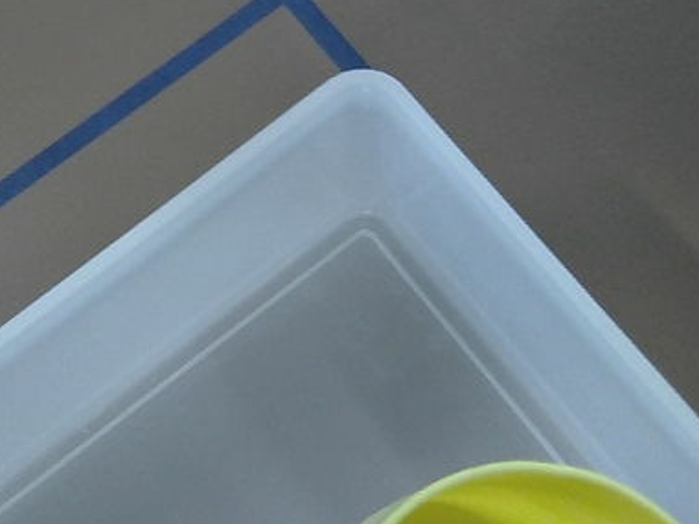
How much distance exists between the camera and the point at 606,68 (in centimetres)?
33.1

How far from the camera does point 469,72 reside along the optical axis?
1.092ft

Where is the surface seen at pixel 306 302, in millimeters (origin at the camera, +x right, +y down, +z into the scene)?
(-16, 15, 314)

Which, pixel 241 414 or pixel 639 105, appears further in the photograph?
pixel 639 105

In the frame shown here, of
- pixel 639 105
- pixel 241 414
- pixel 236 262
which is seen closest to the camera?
pixel 236 262

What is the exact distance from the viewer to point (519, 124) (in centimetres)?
32.7

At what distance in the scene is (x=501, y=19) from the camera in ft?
1.107

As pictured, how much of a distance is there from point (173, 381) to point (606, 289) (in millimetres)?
157

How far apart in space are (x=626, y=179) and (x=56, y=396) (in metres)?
0.214

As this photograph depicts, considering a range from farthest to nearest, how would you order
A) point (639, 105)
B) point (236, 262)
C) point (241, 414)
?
point (639, 105) → point (241, 414) → point (236, 262)

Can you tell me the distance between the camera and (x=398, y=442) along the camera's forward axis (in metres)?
0.302

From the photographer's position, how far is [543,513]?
222 millimetres

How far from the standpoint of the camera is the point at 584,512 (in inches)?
8.42

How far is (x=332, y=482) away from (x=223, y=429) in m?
0.042

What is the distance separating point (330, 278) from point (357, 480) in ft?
0.234

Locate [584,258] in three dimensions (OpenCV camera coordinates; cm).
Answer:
(8.3, -0.2, 31.5)

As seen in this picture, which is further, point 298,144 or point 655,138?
point 655,138

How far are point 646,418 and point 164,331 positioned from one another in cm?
15.3

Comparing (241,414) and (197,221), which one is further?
(241,414)

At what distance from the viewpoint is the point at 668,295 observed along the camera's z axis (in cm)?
31.1

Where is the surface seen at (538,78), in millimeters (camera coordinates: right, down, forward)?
(71, -70, 331)

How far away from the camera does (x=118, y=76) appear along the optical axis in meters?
0.338

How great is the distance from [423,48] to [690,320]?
138 millimetres
